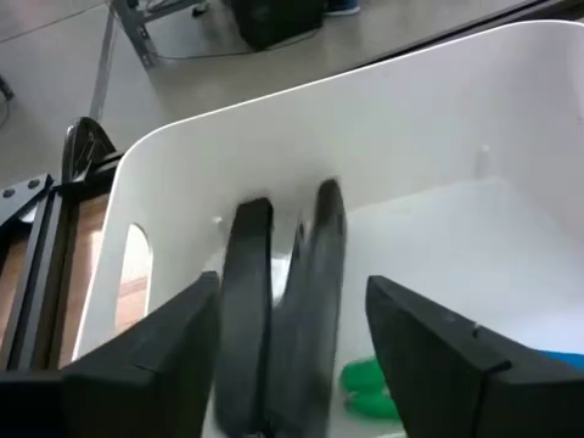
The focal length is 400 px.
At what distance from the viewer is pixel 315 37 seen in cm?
231.4

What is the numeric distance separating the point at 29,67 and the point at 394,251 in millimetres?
3775

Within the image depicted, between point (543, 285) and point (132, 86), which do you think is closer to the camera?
point (543, 285)

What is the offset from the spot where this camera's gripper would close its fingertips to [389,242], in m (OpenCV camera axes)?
(0.052, -0.007, 0.111)

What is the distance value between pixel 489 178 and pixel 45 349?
0.902ft

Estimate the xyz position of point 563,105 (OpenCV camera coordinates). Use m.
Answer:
(0.123, -0.052, 0.189)

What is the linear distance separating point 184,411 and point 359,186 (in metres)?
0.18

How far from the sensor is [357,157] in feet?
0.71

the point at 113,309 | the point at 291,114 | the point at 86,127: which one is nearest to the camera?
the point at 113,309

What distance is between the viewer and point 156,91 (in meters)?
2.29

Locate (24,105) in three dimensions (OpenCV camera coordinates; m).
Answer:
(-1.857, -0.792, 2.574)

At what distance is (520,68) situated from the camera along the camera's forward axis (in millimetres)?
196

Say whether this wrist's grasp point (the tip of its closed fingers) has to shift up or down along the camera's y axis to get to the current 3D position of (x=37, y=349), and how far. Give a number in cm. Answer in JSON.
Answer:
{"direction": "down", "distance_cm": 5.3}

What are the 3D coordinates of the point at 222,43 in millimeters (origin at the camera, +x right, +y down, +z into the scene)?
(-451, -1120, 2483)

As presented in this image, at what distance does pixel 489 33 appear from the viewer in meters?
0.19

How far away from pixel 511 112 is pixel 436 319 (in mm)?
170

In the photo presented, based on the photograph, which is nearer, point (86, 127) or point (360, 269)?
point (360, 269)

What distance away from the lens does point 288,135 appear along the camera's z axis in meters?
0.20

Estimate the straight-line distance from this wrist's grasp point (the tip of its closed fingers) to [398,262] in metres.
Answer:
0.12

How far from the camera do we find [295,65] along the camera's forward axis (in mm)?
2136

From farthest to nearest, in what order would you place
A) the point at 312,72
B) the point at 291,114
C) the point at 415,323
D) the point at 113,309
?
the point at 312,72, the point at 291,114, the point at 113,309, the point at 415,323

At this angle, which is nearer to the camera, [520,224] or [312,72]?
[520,224]

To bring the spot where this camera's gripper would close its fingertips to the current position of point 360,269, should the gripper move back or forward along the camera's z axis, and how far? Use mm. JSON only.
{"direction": "forward", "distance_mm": 103}

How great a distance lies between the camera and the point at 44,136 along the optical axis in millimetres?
2215

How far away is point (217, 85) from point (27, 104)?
58.60 inches

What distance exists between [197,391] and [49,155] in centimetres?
241.2

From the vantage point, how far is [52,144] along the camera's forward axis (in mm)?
2126
